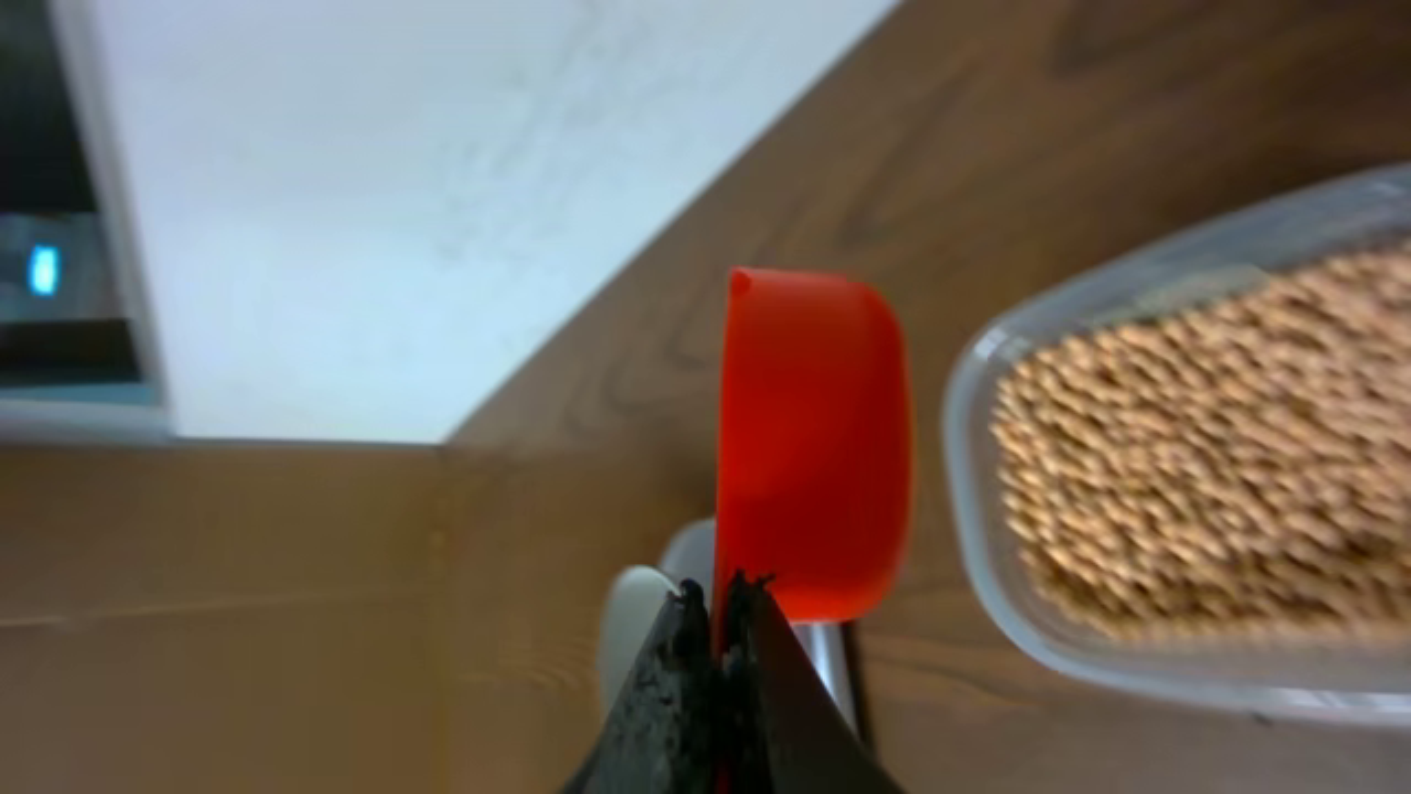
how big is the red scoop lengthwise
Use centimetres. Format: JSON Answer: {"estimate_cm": 5.6}
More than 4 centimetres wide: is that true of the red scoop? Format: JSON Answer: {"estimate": false}
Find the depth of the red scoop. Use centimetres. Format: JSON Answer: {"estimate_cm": 10.7}
